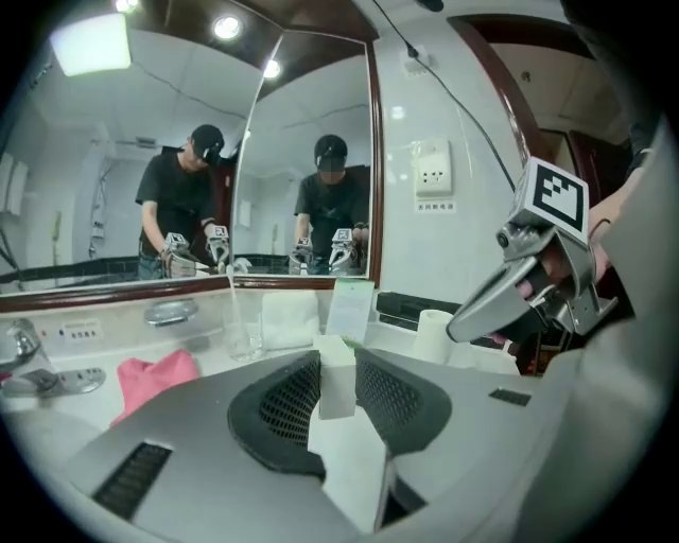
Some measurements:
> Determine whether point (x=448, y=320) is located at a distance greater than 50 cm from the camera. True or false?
false
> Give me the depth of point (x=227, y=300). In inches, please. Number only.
13.4
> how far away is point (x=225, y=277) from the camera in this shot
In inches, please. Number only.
13.2
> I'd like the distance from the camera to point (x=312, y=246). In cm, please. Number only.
40.1
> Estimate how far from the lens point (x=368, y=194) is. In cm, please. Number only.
40.9
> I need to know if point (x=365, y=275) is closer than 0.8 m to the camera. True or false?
true
